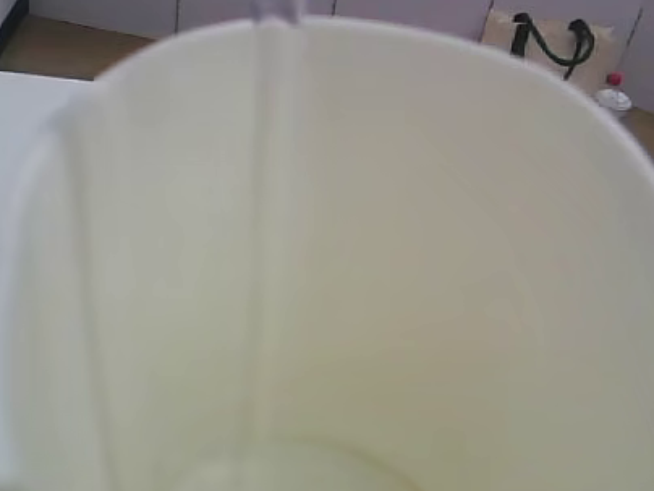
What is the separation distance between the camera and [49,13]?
204.2 centimetres

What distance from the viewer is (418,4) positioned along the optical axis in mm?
2060

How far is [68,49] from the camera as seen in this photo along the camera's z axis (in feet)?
6.362

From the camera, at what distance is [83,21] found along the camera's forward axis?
6.756 feet

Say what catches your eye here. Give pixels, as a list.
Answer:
- cup [512,310]

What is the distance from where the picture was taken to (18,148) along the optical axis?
1.353 ft

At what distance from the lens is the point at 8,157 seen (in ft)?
1.328

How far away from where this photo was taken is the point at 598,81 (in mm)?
2137
